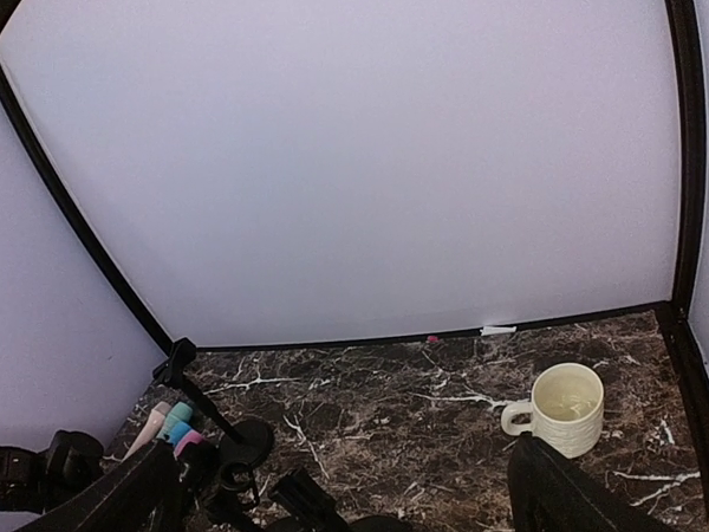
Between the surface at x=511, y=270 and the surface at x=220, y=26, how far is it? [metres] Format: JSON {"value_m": 0.586}
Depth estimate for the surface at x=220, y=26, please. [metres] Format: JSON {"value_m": 0.499}
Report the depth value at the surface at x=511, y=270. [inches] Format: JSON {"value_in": 24.5}
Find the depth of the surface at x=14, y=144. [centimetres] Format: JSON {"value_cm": 68.4}
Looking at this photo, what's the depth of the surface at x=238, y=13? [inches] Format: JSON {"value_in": 19.0}
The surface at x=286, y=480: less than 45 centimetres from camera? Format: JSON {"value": true}
